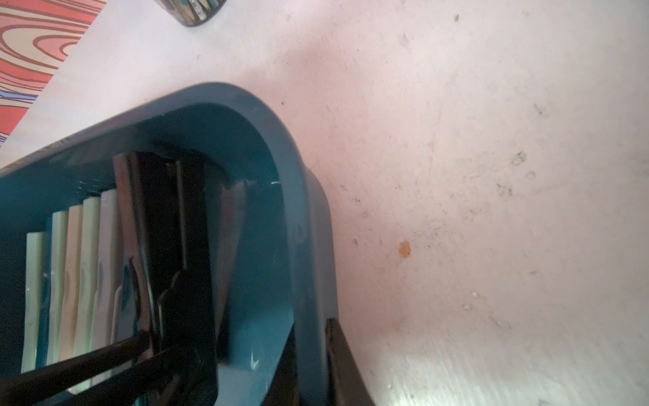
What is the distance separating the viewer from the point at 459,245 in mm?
108

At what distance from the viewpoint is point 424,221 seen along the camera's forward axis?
0.378 feet

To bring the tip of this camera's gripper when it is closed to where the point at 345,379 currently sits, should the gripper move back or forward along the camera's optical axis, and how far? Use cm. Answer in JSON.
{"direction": "back", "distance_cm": 3.2}

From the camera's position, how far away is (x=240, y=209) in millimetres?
155

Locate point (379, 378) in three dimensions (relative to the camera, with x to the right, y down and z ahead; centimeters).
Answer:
(3.4, 8.6, 11.8)

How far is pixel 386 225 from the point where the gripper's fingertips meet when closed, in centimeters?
6.1

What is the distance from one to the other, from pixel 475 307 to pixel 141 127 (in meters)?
0.181

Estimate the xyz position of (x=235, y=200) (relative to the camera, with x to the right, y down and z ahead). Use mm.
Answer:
(-55, -1, 156)

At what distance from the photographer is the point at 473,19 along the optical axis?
0.114 m

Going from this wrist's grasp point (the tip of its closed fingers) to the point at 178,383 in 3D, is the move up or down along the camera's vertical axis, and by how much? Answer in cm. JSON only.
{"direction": "down", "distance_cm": 4.1}

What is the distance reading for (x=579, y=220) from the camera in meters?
0.092

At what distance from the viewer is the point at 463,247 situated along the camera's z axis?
108 mm

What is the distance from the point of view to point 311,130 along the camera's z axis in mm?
146

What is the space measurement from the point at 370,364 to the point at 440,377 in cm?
3.3

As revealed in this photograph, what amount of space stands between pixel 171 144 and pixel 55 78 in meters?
0.392

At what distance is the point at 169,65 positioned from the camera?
21.6 centimetres

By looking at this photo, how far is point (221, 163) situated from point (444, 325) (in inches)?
5.86

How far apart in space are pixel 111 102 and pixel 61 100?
0.471 feet

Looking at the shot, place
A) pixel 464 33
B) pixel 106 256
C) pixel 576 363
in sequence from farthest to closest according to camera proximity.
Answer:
1. pixel 106 256
2. pixel 464 33
3. pixel 576 363

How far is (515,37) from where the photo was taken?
106 mm

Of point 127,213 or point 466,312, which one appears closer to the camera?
point 466,312

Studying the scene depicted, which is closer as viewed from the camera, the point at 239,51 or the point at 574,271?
the point at 574,271

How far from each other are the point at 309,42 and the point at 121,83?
233 millimetres

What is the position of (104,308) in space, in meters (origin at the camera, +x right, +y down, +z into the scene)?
(-0.147, 0.069, 0.158)

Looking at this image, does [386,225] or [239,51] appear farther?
[239,51]

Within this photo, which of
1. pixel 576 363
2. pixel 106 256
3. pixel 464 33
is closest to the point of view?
pixel 576 363

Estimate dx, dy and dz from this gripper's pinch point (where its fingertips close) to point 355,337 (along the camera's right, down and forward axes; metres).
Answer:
(0.021, 0.018, 0.030)
